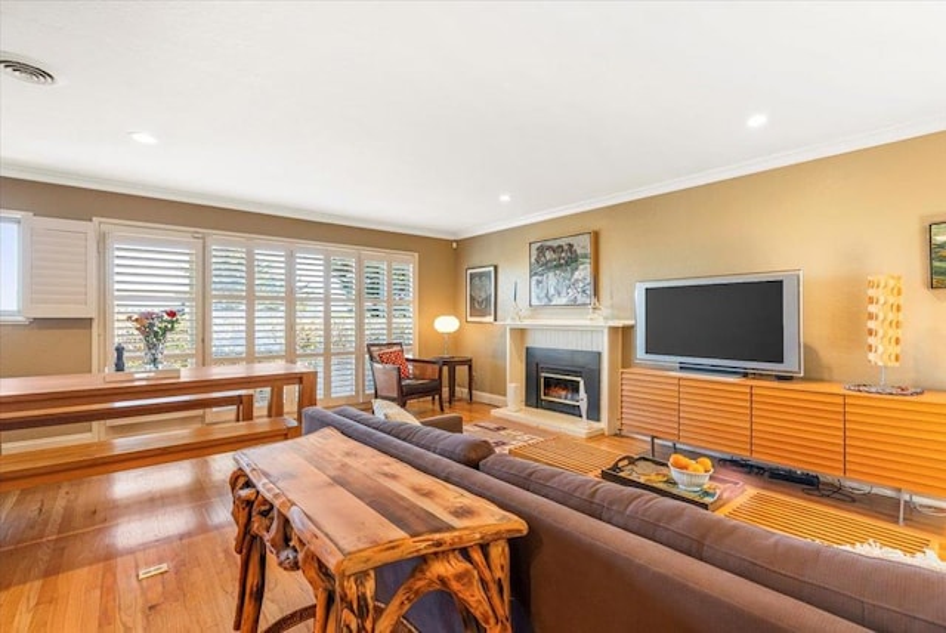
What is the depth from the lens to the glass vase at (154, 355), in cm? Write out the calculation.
Opposite edges: (154, 340), (154, 370)
Real size across the view: about 19.7 cm
Size in pixels = 370 - 340 = 30 px
Focal length: about 440 px
Depth = focal length * real size / size in pixels = 440 * 19.7 / 30 = 288.9 cm
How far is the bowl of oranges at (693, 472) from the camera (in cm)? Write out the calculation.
Opposite edges: (668, 467), (713, 467)
Real size across the view: about 22.4 cm
Size in pixels = 713 - 668 = 45 px
Depth = focal length * real size / size in pixels = 440 * 22.4 / 45 = 219.0 cm
